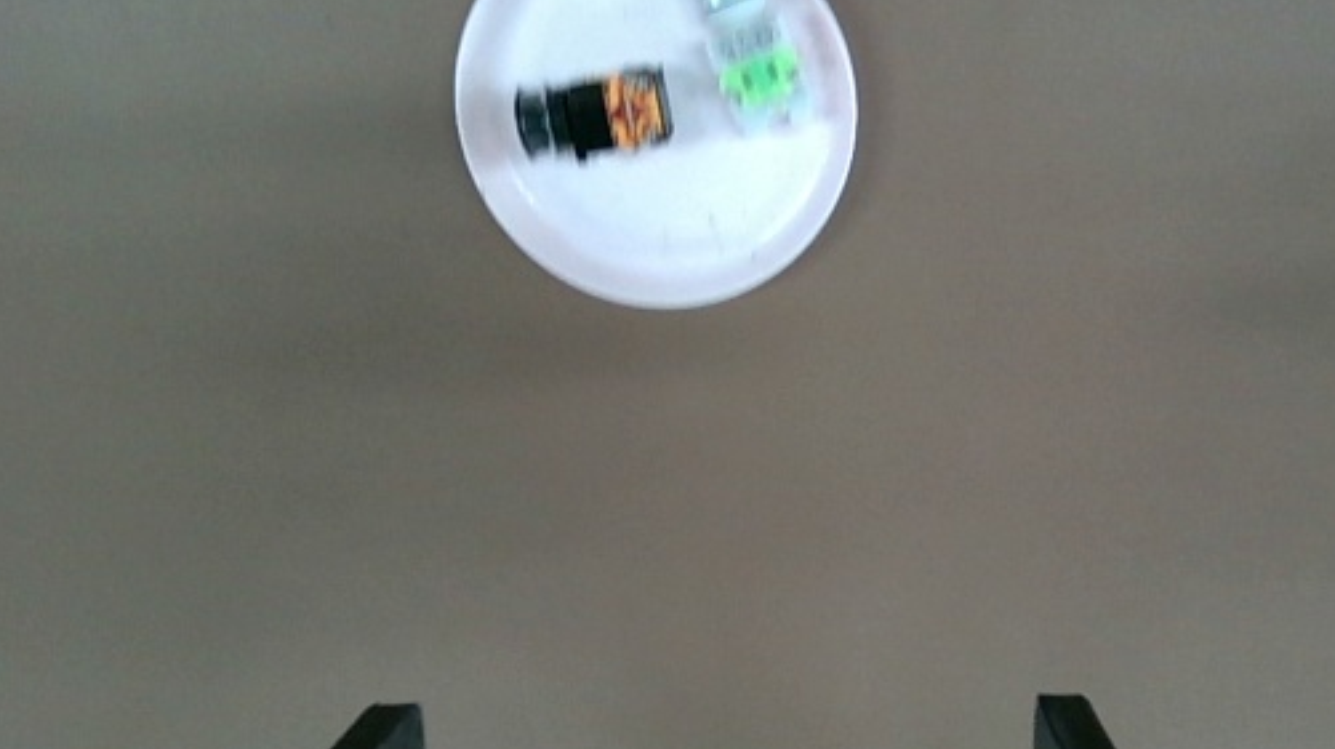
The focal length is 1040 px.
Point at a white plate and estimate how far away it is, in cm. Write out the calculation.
Location: (691, 219)
Endpoints: (456, 102), (856, 102)
Apparent size = 856 - 456 = 400 px
Real size ~ 18.5 cm
Distance = focal length * real size / apparent size = 1040 * 18.5 / 400 = 48.1 cm
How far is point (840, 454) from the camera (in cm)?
55.5
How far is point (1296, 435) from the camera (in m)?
0.546
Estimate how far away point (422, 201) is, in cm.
51.0
